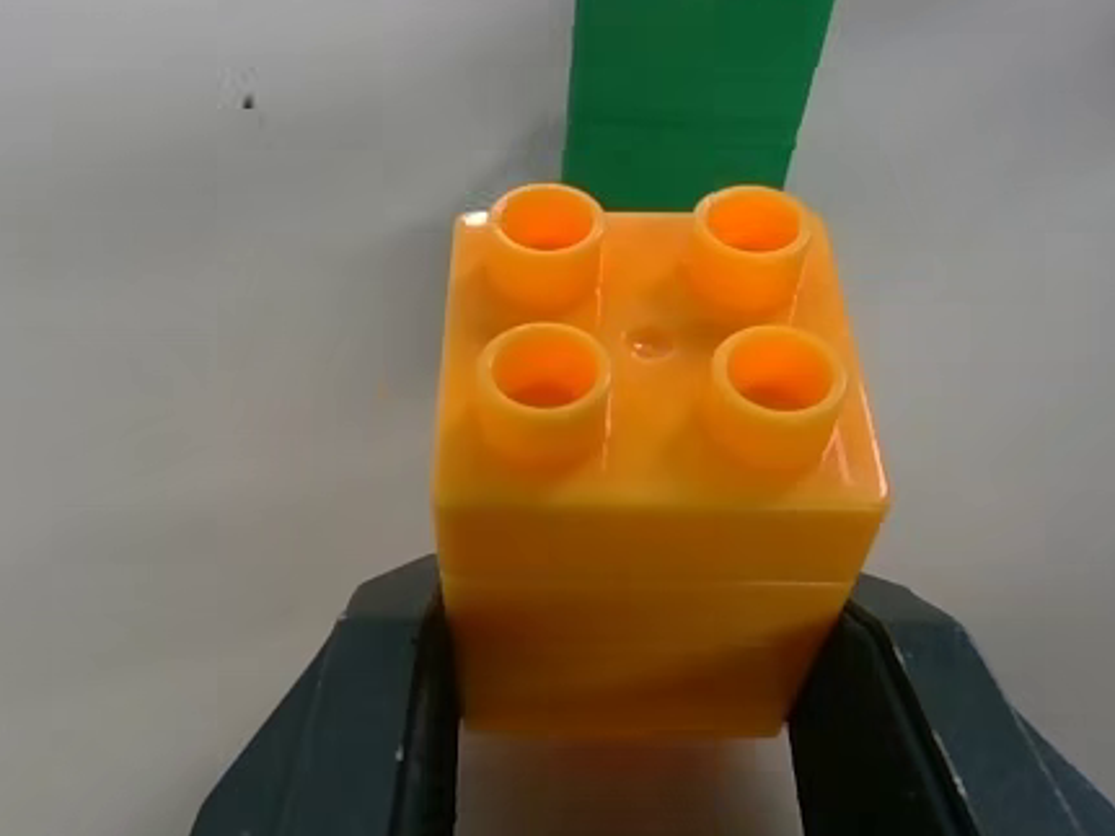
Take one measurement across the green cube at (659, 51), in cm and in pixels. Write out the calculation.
True size: about 3.0 cm
Endpoints: (573, 44), (818, 64)
Apparent size = sqrt((818 - 573)^2 + (64 - 44)^2) = 246 px
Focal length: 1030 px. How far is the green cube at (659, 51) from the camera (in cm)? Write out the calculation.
Depth = focal length * true size / apparent size = 1030 * 3.0 / 246 = 12.6 cm
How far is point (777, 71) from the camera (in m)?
0.124
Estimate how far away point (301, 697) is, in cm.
7.2
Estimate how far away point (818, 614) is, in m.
0.080
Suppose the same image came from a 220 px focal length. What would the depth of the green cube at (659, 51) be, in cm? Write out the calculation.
Depth = focal length * true size / apparent size = 220 * 3.0 / 246 = 2.7 cm
